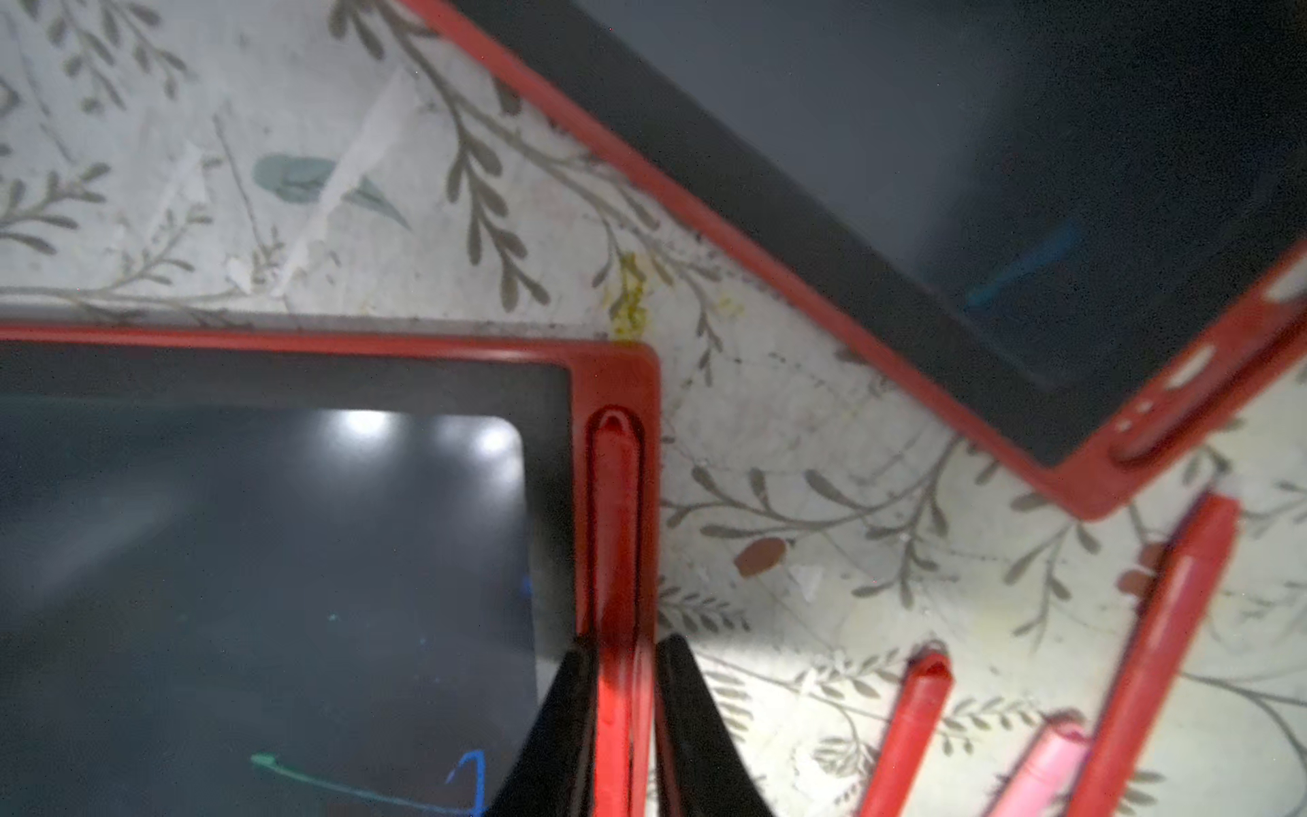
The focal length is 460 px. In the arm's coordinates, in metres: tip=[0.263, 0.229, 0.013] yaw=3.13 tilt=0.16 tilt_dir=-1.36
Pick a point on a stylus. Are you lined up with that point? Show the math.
Stylus: pixel (618, 537)
Going straight down, the gripper lands at: (637, 661)
Error right in the picture: about -0.003 m
Error up in the picture: about 0.029 m
Picture right, in the arm's axes = (cos(yaw), sin(yaw)) = (cos(3.13), sin(3.13)) = (-1.000, 0.012)
Picture up, in the arm's axes = (-sin(yaw), cos(yaw)) = (-0.012, -1.000)
Move = error right * picture right + error up * picture up = -0.003 * (-1.000, 0.012) + 0.029 * (-0.012, -1.000) = (0.003, -0.029) m
Target = tip + move = (0.263, 0.229) + (0.003, -0.029) = (0.266, 0.200) m
Distance to move = sqrt(0.003^2 + (-0.029)^2) = 0.029 m
Lined up (within 0.02 m)? 0.029 >= 0.02, so no
